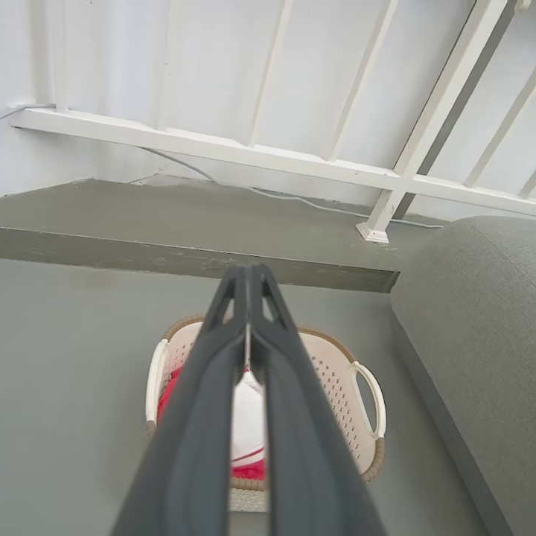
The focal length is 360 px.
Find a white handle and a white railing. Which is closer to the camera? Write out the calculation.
White handle: pixel (359, 369), depth ≈ 48.9 cm
White railing: pixel (400, 181), depth ≈ 84.3 cm
Compare the depths: 48.9 < 84.3
Closer to the camera: white handle
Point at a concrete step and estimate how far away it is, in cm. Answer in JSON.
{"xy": [171, 225], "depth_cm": 77.9}
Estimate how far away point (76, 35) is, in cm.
65.6
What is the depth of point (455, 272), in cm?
54.5
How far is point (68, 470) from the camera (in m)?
0.432
